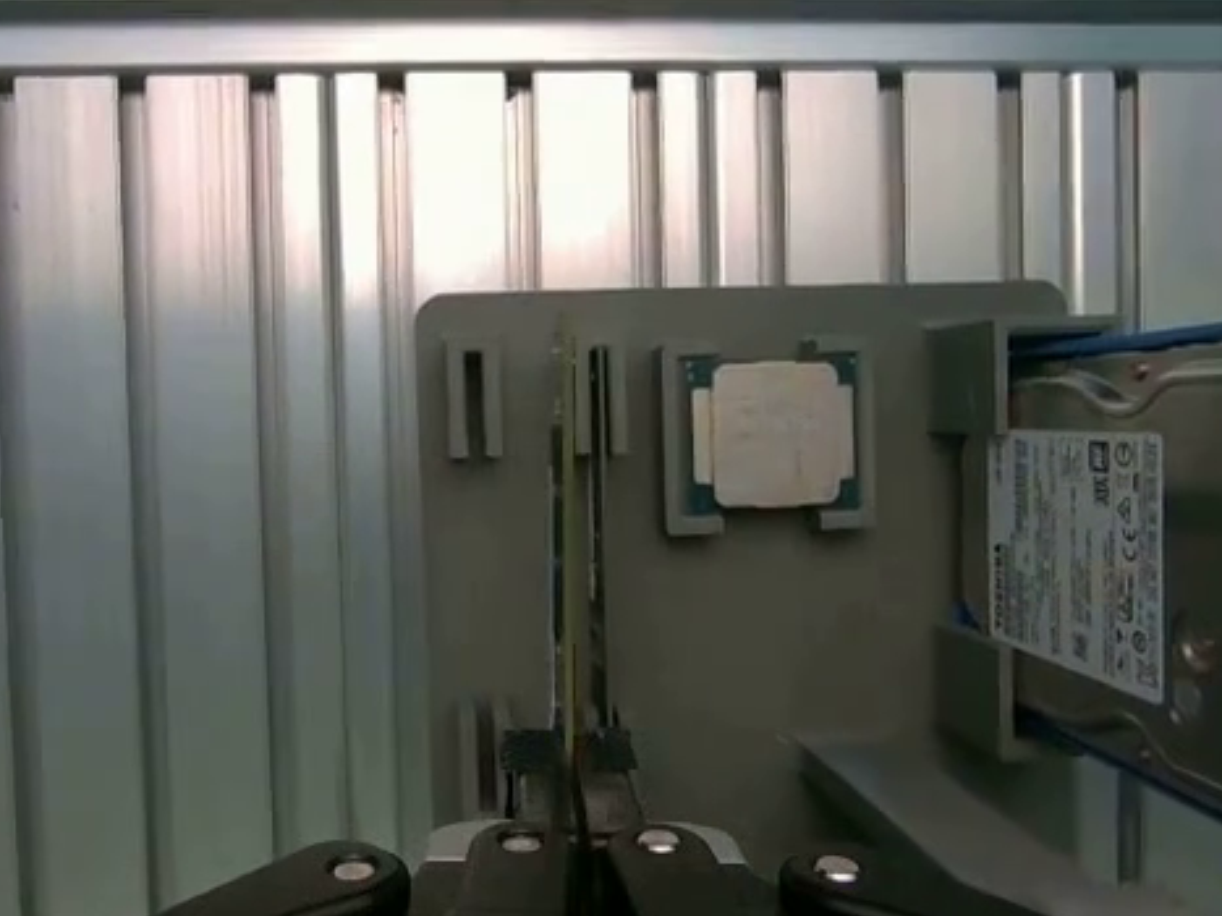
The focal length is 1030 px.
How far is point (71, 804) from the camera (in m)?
0.319
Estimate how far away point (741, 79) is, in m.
0.327
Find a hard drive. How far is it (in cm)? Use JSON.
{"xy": [1155, 595], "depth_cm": 23.1}
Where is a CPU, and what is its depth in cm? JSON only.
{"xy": [768, 438], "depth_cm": 30.8}
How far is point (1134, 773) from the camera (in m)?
0.249
